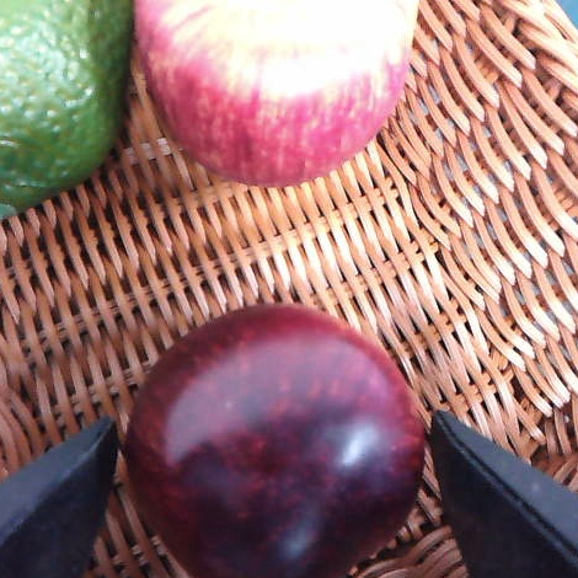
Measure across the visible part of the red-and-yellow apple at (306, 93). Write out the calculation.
Actual span: about 5.8 cm
Opposite edges: (153, 93), (401, 93)
Span in pixels = 401 - 153 = 248 px
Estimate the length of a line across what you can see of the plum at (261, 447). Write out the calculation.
Actual span: about 5.8 cm
Opposite edges: (124, 447), (423, 447)
Span in pixels = 423 - 124 = 299 px
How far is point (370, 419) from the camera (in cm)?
10.2
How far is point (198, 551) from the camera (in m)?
0.100
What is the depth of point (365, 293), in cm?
17.4
